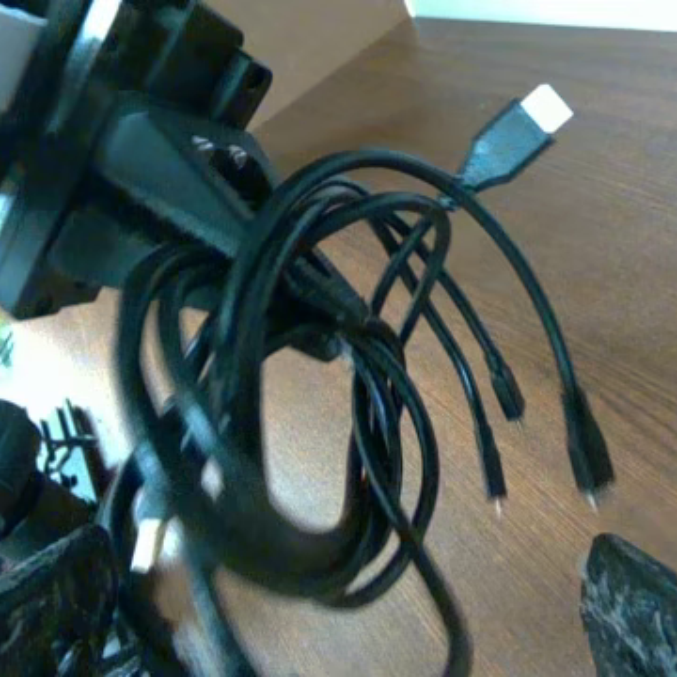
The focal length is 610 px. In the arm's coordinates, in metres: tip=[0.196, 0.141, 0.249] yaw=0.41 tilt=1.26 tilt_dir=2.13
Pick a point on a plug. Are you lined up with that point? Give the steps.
Plug: pixel (512, 141)
Going straight down, the gripper lands: below the image
Gap right in the image ≈ 0.045 m
Gap up in the image ≈ 0.130 m
Image right, in the arm's axes = (cos(yaw), sin(yaw)) = (cos(0.41), sin(0.41)) = (0.917, 0.399)
Image up, in the arm's axes = (-sin(yaw), cos(yaw)) = (-0.399, 0.917)
Move = gap right · image right + gap up · image up = 0.045 · (0.917, 0.399) + 0.130 · (-0.399, 0.917) = (-0.011, 0.137) m
New position = tip + move = (0.196, 0.141) + (-0.011, 0.137) = (0.185, 0.278) m
Distance to move = √((-0.011)² + 0.137²) = 0.137 m
Lined up (within 0.02 m)? 0.137 ≥ 0.02, so no
